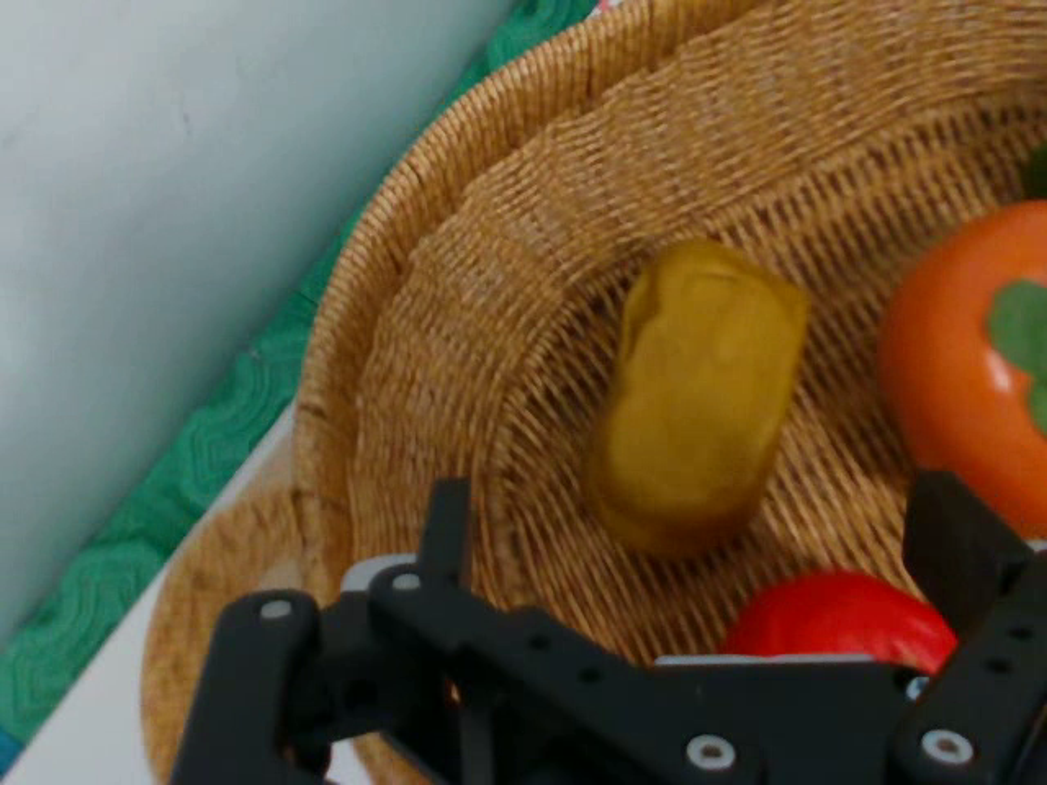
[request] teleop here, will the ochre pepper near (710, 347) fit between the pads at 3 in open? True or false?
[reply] True.
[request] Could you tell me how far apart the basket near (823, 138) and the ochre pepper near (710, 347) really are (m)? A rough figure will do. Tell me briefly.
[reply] The Euclidean distance from the basket near (823, 138) to the ochre pepper near (710, 347) measures 0.10 m.
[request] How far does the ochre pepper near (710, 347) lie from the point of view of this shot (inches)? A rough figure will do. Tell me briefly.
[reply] The ochre pepper near (710, 347) appears at a camera distance of 11 in.
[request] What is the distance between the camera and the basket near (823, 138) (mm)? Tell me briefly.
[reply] Looking through the camera, the basket near (823, 138) is about 330 mm away.
